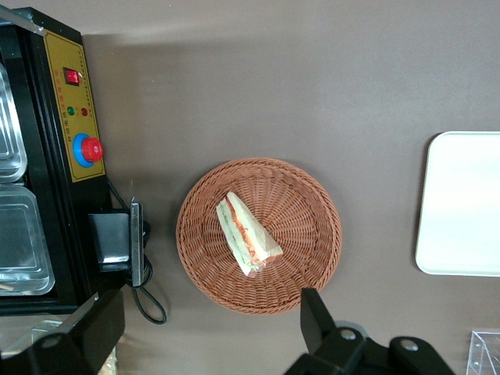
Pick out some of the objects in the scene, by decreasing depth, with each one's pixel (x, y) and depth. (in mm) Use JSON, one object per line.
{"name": "round wicker basket", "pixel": [295, 209], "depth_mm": 558}
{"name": "white rectangular tray", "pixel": [458, 233], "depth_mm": 557}
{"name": "clear plastic container", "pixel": [25, 262], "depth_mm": 514}
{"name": "sandwich", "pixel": [252, 247], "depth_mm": 473}
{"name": "black machine", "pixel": [53, 175], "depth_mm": 459}
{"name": "clear plastic container", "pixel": [13, 159], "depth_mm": 458}

